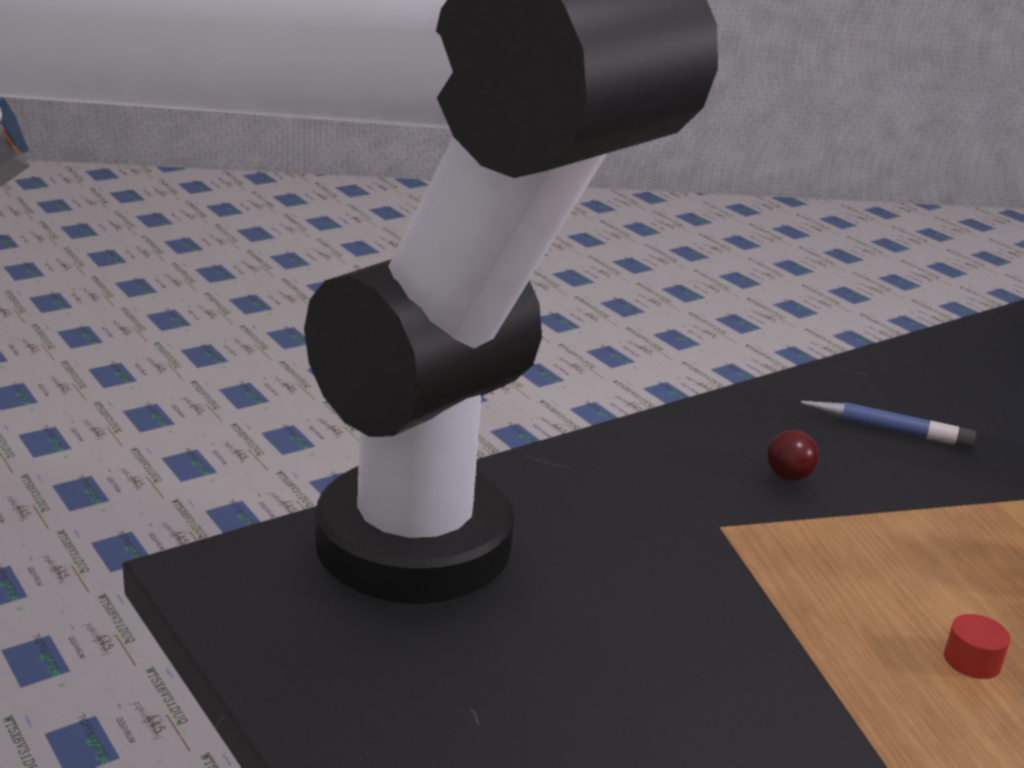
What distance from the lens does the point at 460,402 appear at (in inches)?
31.43

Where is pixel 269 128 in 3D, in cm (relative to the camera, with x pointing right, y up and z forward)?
(-65.3, 68.8, 344.7)

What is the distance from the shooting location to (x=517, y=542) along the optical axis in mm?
898

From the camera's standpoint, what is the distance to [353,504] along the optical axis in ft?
2.828

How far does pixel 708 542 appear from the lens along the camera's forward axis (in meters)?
0.917

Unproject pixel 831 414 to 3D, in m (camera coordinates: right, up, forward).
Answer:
(0.274, -0.026, 1.097)

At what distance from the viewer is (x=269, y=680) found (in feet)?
2.472

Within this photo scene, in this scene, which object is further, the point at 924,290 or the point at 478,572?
the point at 924,290

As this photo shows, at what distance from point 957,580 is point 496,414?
1.533m

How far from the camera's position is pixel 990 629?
811 mm

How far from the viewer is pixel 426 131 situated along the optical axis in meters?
3.482

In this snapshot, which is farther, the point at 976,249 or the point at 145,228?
the point at 976,249

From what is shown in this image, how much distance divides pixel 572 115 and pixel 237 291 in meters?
2.275

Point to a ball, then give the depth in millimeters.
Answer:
(793, 455), 978 millimeters

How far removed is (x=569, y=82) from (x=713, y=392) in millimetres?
567

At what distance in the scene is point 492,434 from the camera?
91.45 inches

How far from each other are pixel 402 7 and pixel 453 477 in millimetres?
304

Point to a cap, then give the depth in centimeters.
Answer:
(976, 646), 79.4 centimeters
